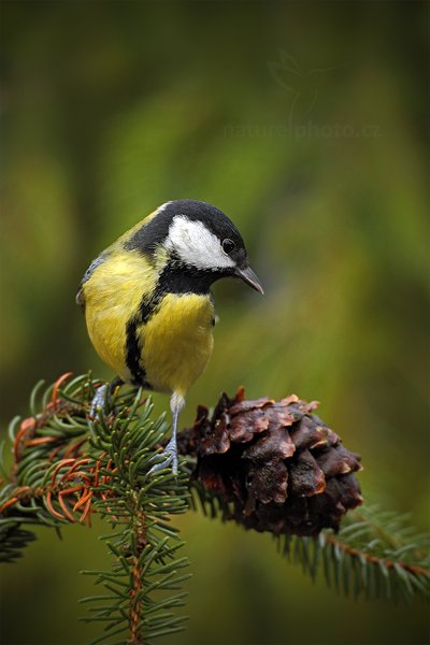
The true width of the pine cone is 0.042 metres.
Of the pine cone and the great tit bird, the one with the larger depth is the great tit bird.
